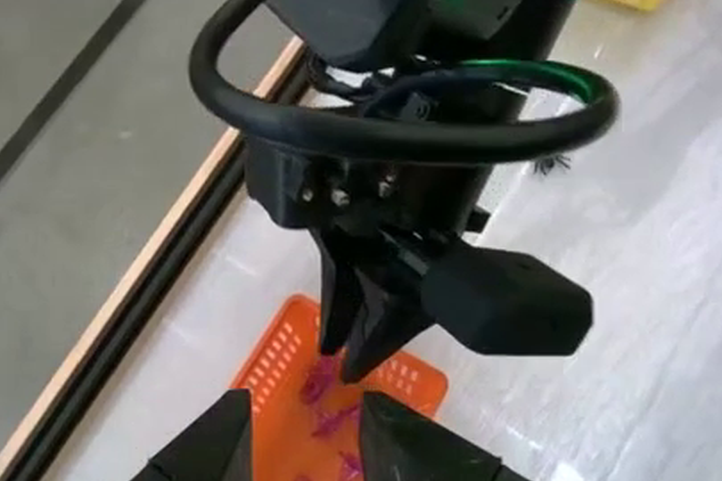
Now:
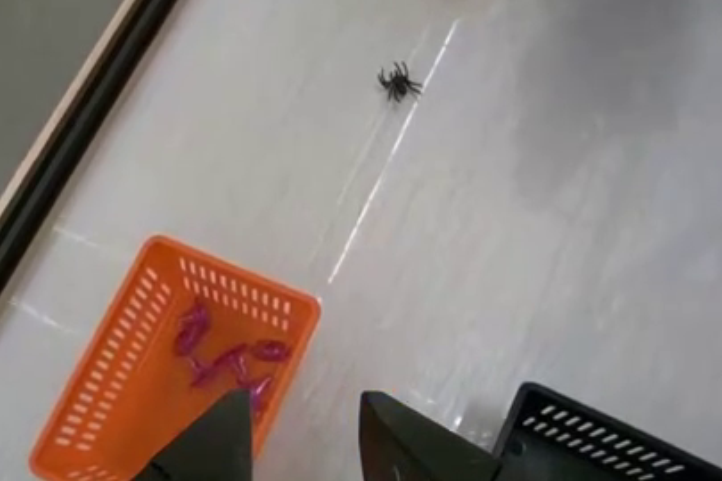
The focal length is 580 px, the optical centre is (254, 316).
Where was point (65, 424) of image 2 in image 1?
hidden
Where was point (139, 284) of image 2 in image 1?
[276, 336]
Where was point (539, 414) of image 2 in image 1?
out of view
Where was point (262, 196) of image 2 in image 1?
hidden
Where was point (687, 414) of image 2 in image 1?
out of view
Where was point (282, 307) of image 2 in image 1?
[409, 374]
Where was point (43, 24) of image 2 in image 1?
[186, 40]
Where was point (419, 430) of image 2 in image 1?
on the gripper
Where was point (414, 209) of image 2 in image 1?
hidden
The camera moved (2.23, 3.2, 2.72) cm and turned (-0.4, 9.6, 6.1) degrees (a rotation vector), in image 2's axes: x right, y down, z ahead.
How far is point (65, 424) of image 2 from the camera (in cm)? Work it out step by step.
Same point in image 1: hidden, so can't triangulate
Depth by eye ≈ 33.2 cm
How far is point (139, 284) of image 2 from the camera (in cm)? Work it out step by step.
Same point in image 1: (276, 336)
Lens distortion: small
With the camera's turn undone = (276, 336) rotated by (0.4, -9.6, -6.1) degrees = (180, 335)
Parallax in y = 335 - 284 = 51 px
Pixels from centre = 335 - 316 = 19 px
Depth = (focal length · move down - pixels from centre · move ahead) / parallax = (580 · 3.2 - 19 · 2.72) / 51 = (1856 - 51.68) / 51 = 1804.32 / 51 = 35.4 cm
